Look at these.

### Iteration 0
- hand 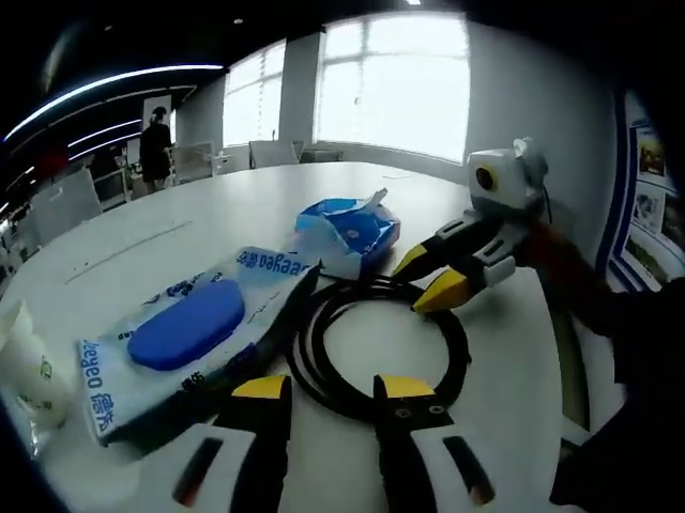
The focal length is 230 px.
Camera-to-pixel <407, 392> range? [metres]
The range from the camera to pixel <407, 392> is 0.085 meters.
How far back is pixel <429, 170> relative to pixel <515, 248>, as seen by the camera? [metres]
Seen from the camera, pixel <429, 170> lies further off than pixel <515, 248> by about 1.733 meters.
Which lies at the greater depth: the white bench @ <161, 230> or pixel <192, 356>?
Given the white bench @ <161, 230> and pixel <192, 356>, the farther one from the lens is the white bench @ <161, 230>.
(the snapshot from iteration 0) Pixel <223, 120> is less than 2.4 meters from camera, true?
no

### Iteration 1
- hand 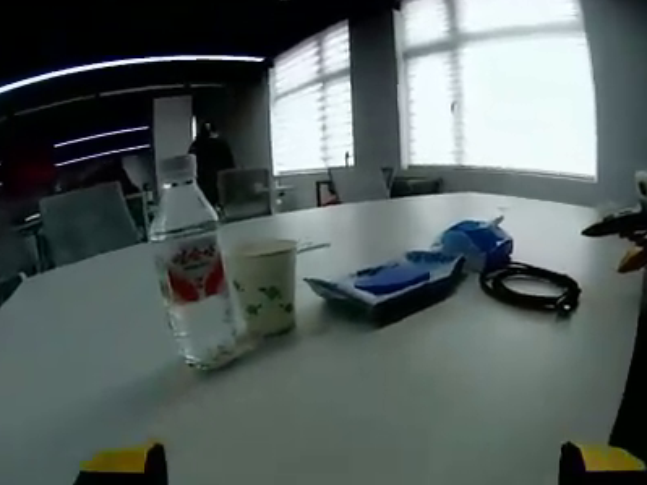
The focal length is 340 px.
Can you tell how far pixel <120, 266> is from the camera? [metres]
The estimated depth of pixel <120, 266> from the camera is 0.709 meters.
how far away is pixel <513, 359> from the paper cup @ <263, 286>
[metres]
As the crow flies, the paper cup @ <263, 286> to pixel <513, 359> is 0.231 meters.
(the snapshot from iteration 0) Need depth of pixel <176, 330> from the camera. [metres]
Along the camera's viewing axis, pixel <176, 330> is 0.125 meters out.
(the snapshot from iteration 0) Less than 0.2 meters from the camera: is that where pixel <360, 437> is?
yes
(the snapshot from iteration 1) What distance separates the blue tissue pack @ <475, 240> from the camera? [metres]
The depth of the blue tissue pack @ <475, 240> is 0.488 meters.
